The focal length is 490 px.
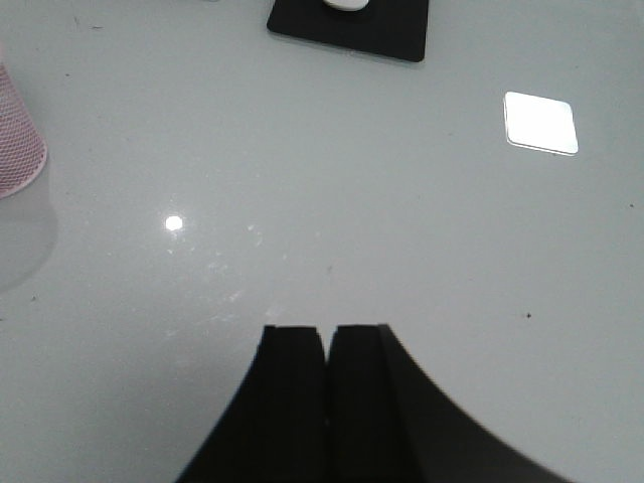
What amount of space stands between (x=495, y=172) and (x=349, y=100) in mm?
148

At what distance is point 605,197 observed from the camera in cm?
43.7

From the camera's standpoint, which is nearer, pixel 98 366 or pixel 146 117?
pixel 98 366

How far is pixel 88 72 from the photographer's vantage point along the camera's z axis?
17.42 inches

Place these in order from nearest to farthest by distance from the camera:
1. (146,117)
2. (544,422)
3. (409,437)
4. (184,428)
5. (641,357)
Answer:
(409,437) → (184,428) → (544,422) → (641,357) → (146,117)

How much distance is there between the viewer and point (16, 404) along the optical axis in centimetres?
29.4

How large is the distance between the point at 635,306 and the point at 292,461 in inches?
15.60

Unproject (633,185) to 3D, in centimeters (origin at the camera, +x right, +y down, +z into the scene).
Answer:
(28.3, -4.0, 44.9)

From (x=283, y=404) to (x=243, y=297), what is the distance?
26.7 cm

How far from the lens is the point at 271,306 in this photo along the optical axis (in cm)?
34.5

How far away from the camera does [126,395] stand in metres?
0.303

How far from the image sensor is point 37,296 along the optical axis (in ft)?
1.081

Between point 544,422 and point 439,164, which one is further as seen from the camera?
point 439,164

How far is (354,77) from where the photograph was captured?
48.2 centimetres

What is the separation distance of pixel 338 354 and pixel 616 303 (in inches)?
14.01

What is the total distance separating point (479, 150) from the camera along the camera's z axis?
1.475ft

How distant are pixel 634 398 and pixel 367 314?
190mm

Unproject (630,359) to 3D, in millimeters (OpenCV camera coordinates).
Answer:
(223, 93, 357)

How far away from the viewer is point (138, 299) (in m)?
0.336

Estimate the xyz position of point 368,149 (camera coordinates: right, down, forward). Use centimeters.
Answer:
(4.4, -7.1, 43.5)

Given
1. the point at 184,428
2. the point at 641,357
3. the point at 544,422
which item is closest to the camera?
the point at 184,428

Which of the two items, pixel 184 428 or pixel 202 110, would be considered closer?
pixel 184 428

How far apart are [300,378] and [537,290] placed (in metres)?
0.333
